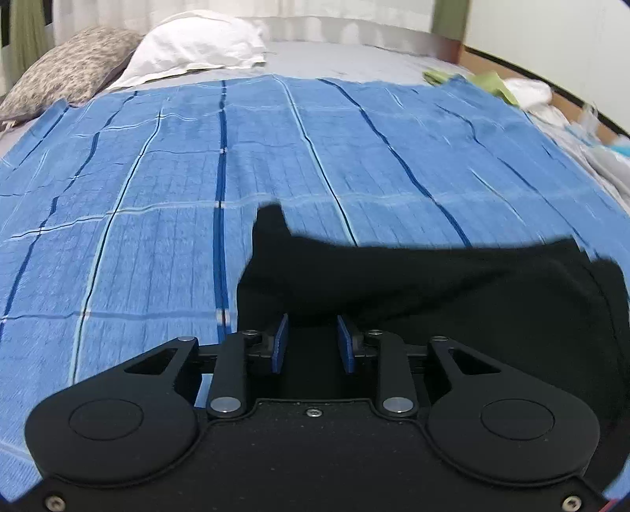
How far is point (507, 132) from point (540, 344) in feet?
1.556

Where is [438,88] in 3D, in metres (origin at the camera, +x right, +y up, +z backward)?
(0.304, 0.389, -0.591)

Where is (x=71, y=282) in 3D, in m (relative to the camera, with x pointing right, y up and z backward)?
(-0.187, -0.026, -0.170)

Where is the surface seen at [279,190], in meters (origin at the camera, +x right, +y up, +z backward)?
(-0.031, 0.053, -0.262)

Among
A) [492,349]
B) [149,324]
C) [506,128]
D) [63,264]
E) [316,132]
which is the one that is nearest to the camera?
[492,349]

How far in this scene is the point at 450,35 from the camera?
1101 millimetres

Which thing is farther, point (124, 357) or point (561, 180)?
point (561, 180)

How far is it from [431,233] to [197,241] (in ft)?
0.624

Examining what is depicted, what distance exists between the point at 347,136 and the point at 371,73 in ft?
1.694

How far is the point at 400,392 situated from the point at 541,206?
0.364 meters

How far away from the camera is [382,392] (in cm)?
6.5

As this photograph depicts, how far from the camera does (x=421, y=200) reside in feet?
0.884

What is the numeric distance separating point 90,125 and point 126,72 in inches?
16.31

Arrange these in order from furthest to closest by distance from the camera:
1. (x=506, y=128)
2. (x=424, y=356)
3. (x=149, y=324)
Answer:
(x=506, y=128), (x=149, y=324), (x=424, y=356)

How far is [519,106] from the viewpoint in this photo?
63.6 cm

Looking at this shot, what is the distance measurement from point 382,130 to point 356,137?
5.4 centimetres

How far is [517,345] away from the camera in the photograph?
5.56 inches

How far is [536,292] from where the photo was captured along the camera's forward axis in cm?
17.0

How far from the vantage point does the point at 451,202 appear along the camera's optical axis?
0.273m

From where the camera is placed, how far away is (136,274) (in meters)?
0.184

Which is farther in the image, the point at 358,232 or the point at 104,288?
the point at 358,232

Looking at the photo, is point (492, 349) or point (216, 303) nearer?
point (492, 349)

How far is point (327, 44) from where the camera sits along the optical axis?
114.6 centimetres
